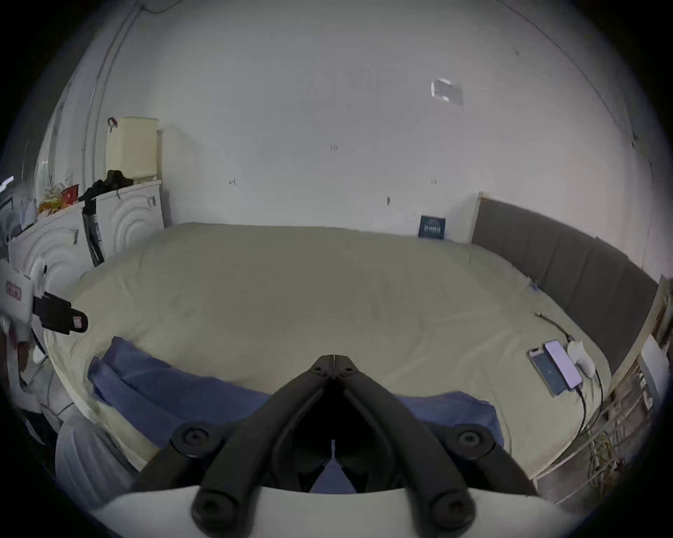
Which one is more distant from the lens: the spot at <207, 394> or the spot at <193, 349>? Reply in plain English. Of the two, the spot at <207, 394> and the spot at <193, 349>, the farther is the spot at <193, 349>.
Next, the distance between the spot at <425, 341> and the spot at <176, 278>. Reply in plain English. The spot at <425, 341> and the spot at <176, 278> are 69.1 cm apart.
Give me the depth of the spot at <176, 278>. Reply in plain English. The spot at <176, 278> appears at a camera distance of 48.5 cm.
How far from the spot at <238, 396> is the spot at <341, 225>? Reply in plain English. Measured point to point, the spot at <341, 225> and the spot at <238, 396> are 108.0 cm apart.
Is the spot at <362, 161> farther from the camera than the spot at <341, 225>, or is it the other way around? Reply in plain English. Of the spot at <362, 161> and the spot at <341, 225>, the camera is farther from the spot at <341, 225>.
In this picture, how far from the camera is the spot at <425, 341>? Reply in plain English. The camera sees the spot at <425, 341> at a depth of 36.2 cm.
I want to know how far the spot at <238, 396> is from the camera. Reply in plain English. The spot at <238, 396> is at a depth of 22.3 cm.
